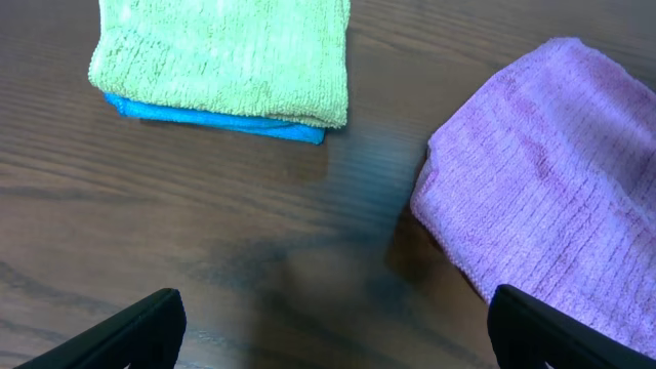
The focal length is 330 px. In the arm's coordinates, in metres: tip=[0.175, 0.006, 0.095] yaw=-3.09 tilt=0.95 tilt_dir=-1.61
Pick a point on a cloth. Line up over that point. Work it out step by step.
Cloth: at (534, 200)
Where the gripper would land: (303, 331)
Gap right in the image ≈ 0.169 m
Gap up in the image ≈ 0.091 m
Image right, in the arm's axes = (cos(yaw), sin(yaw)) = (cos(-3.09), sin(-3.09)) = (-0.999, -0.052)
Image up, in the arm's axes = (-sin(yaw), cos(yaw)) = (0.052, -0.999)
Move = gap right × image right + gap up × image up = 0.169 × (-0.999, -0.052) + 0.091 × (0.052, -0.999) = (-0.164, -0.100) m
Goal = tip + move = (0.175, 0.006) + (-0.164, -0.100) = (0.011, -0.094) m
Length of the move = √((-0.164)² + (-0.100)²) = 0.192 m
Lined up already (within 0.02 m)? 0.192 ≥ 0.02, so no
